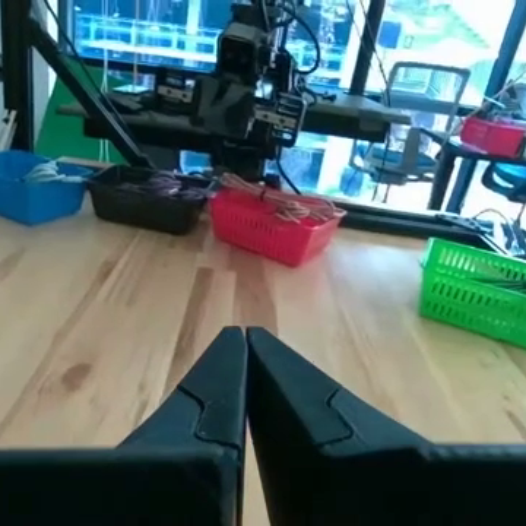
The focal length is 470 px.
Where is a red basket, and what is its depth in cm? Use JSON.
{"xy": [249, 227], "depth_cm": 59.1}
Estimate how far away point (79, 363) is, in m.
0.37
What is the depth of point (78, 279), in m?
0.49
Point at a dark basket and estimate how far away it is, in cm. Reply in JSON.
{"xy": [155, 212], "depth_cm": 61.3}
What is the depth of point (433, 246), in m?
0.55
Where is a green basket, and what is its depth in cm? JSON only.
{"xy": [522, 320], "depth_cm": 45.3}
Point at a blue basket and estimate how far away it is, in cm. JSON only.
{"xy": [31, 202], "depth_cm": 58.1}
